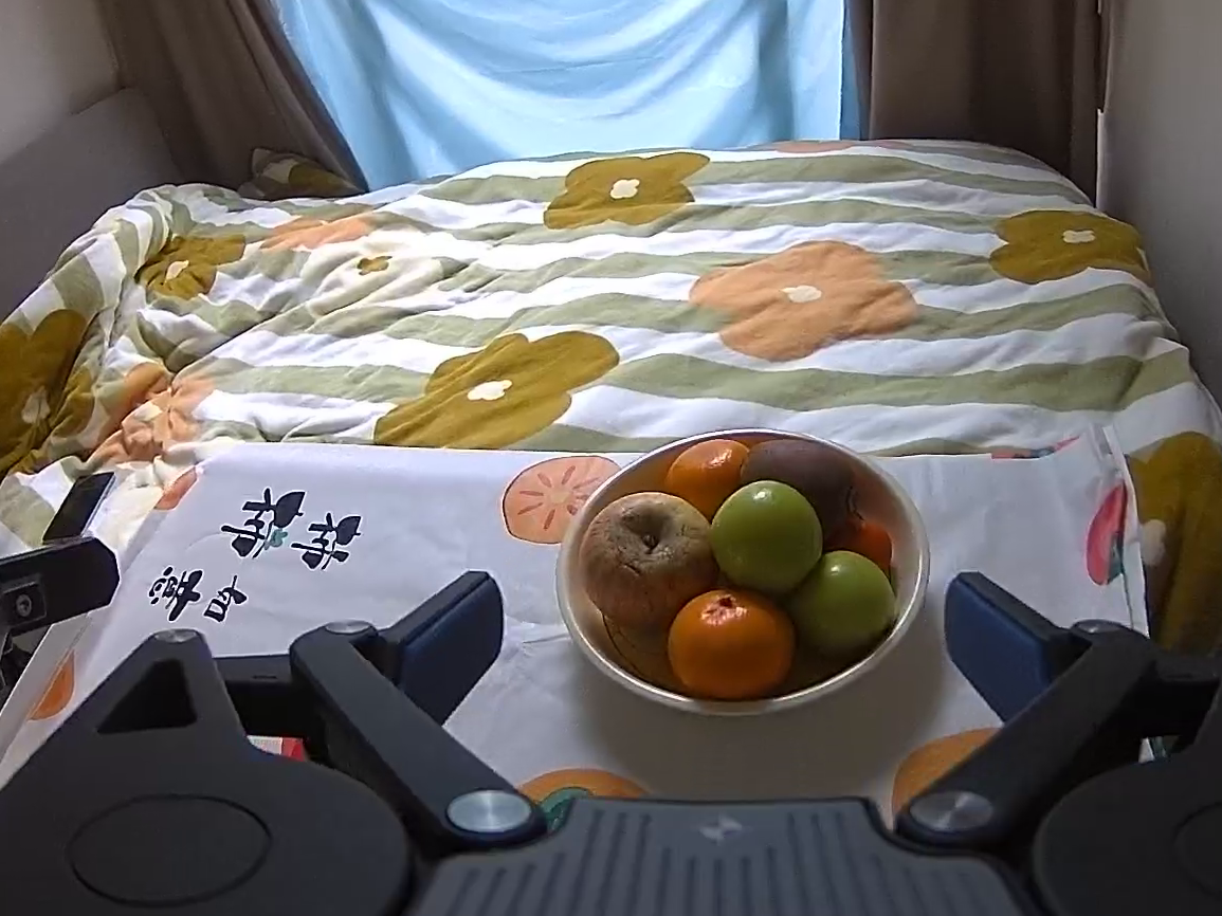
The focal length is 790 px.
Turning the picture 90 degrees clockwise into portrait, which half would hold the cream bowl near column 901, row 523, the top or bottom?
bottom
Which side edge, right or left, would the kiwi leave the frame through if it took the shortest horizontal path out?
right
If the two vertical halves of the frame changed places, would the kiwi be found to the right of the centre line?
no
